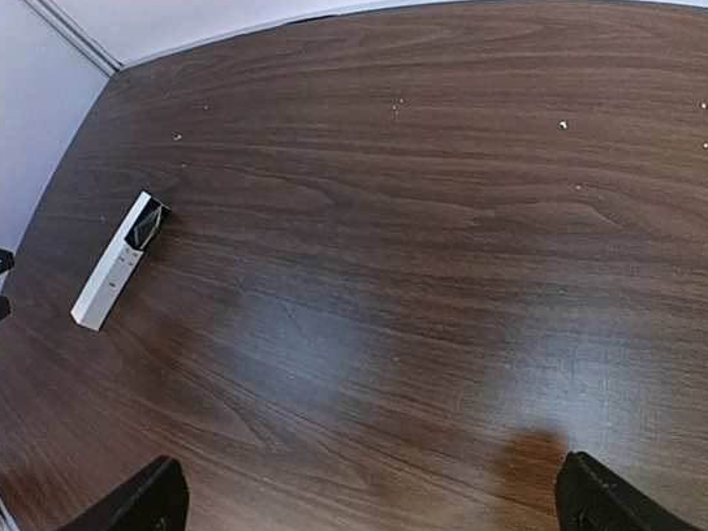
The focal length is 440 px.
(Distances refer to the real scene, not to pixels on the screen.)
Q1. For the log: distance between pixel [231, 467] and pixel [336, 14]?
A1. approximately 46.8 cm

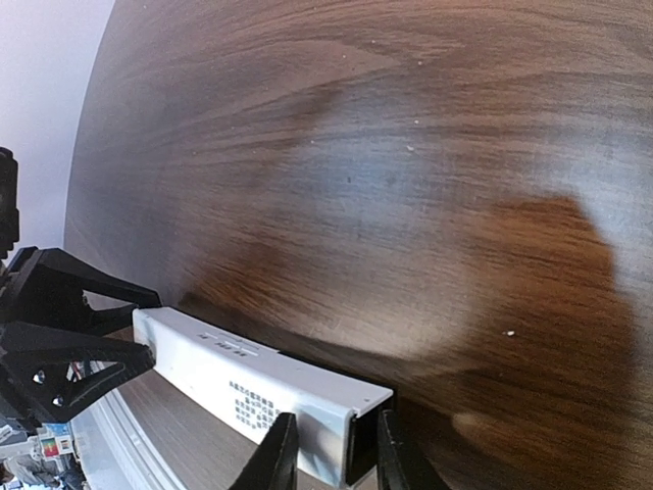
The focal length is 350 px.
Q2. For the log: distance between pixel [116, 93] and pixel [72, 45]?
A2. approximately 34.2 cm

